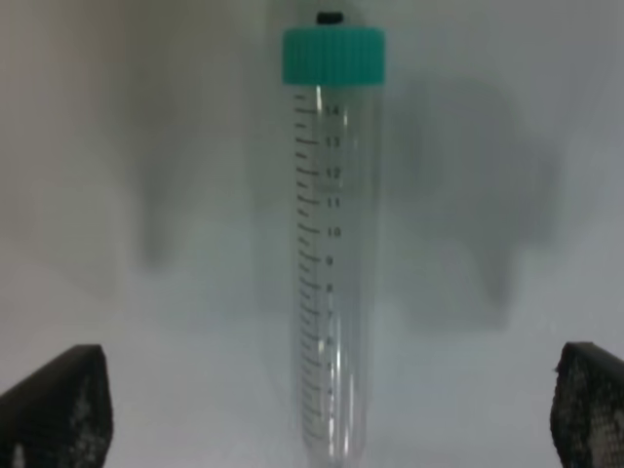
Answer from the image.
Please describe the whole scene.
A clear tube with a teal-green screw cap and a numbered scale is in the middle of the view, against a plain greyish-white surface. Soft shadows fall on both sides of it. Two dark, textured gripper fingers come in at the lower left and lower right.
Depth ordering question: pixel x=216, y=426 in front of pixel x=314, y=55 relative to the camera? Reply YES or NO.
NO
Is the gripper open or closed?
The gripper is open.
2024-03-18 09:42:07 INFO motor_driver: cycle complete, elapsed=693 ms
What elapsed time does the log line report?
The log line reports an elapsed time of 693 ms.
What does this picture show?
It shows a clear plastic tube with a green cap and printed volume markings against a plain pale surface, with dark gripper fingers at the lower edges.
Could you estimate how far pixel x=176, y=324 is from the camera? Roughly is fine.
6 inches
Give me the range from the camera to pixel x=209, y=17. Roughly is fine.
6 inches
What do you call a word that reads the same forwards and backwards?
It is called a palindrome.
